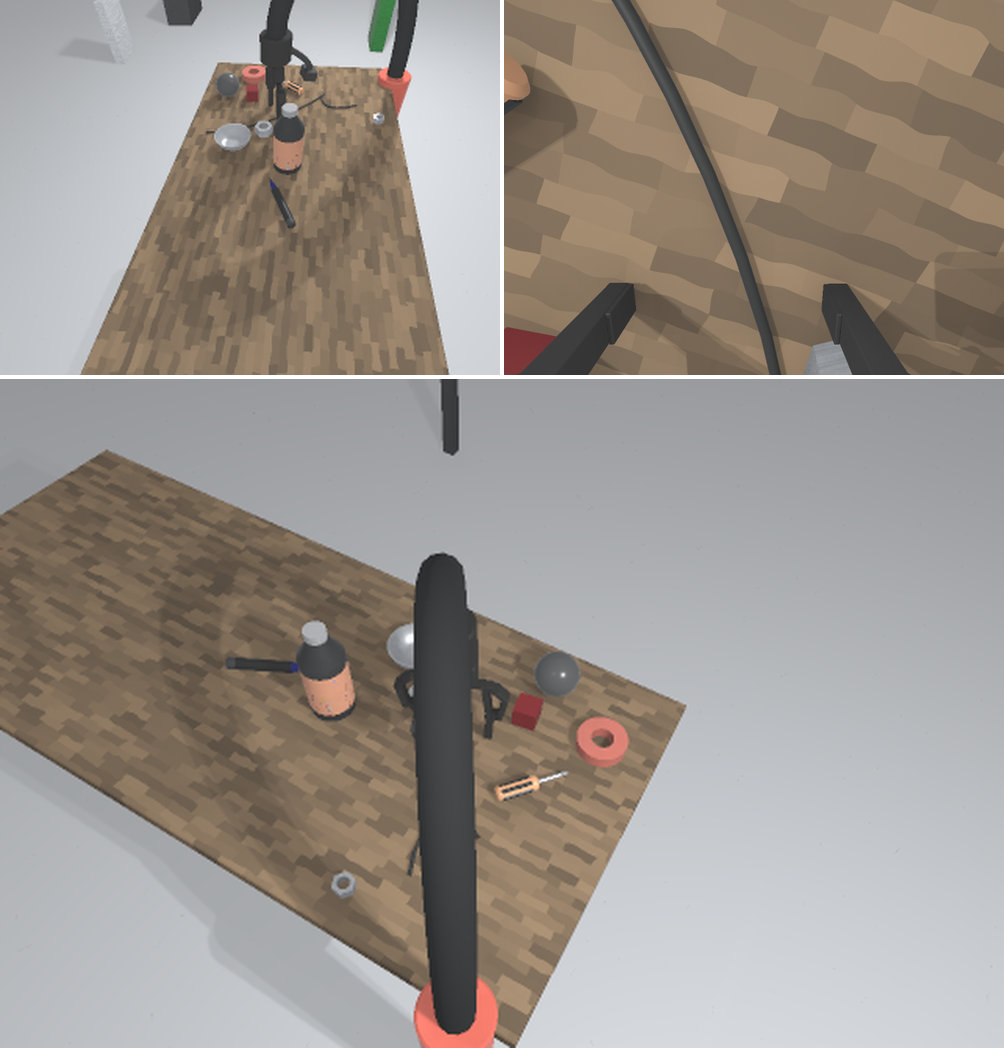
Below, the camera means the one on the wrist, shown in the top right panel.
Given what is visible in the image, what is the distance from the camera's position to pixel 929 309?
0.396 ft

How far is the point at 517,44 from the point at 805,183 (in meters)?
0.123

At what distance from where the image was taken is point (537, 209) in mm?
114

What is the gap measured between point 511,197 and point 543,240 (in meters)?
0.022

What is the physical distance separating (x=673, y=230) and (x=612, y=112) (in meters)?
0.054

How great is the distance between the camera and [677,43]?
9.8 centimetres

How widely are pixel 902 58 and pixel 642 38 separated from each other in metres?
0.095

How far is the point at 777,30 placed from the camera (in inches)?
3.77

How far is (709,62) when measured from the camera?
99 millimetres

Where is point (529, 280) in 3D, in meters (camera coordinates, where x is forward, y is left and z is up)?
(0.122, 0.105, -0.044)

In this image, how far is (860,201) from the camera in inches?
4.32

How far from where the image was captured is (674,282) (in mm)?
120

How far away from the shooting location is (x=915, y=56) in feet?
0.318

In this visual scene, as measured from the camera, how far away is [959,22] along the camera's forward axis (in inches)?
3.70

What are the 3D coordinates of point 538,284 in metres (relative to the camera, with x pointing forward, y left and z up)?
(0.122, 0.101, -0.046)

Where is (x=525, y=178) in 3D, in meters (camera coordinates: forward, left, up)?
(0.111, 0.097, 0.004)
